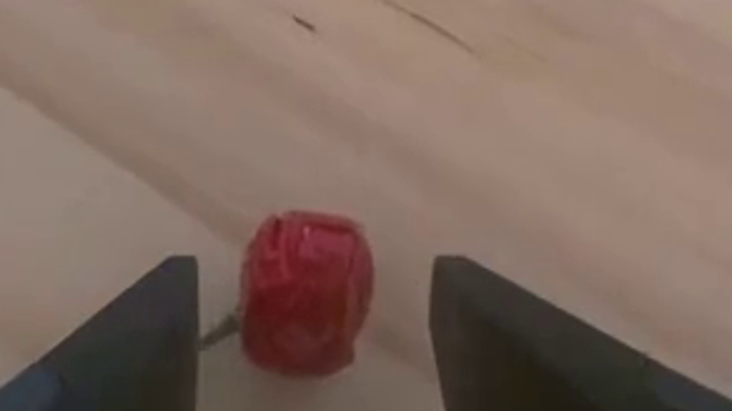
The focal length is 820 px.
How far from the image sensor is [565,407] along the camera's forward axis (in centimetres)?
7.6

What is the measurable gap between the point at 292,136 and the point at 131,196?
0.03 meters

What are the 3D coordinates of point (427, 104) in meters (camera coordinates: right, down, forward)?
(0.010, -0.018, 0.148)

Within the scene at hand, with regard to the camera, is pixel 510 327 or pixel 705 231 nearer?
pixel 510 327

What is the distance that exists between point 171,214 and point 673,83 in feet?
0.31

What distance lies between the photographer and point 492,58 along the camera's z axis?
0.15 metres

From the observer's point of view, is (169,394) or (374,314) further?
(374,314)

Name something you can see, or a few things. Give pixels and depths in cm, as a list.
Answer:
- small red berry [307, 291]: 11.7 cm

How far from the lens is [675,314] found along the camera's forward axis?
14.4cm

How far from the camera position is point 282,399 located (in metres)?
0.13

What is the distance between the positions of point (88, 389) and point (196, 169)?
7.6 centimetres

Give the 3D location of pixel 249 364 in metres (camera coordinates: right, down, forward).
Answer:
(-0.019, 0.025, 0.131)

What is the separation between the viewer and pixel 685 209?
15.0 cm

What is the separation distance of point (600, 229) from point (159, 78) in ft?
0.27

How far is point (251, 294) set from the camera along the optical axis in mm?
120

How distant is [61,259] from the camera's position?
5.14 inches

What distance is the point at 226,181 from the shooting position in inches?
5.45

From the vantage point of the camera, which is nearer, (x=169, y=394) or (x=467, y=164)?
(x=169, y=394)
